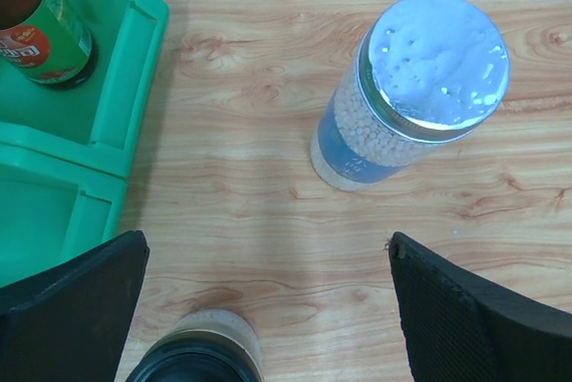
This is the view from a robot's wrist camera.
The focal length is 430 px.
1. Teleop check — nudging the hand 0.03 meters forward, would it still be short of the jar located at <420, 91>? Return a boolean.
true
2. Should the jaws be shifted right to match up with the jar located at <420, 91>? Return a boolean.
true
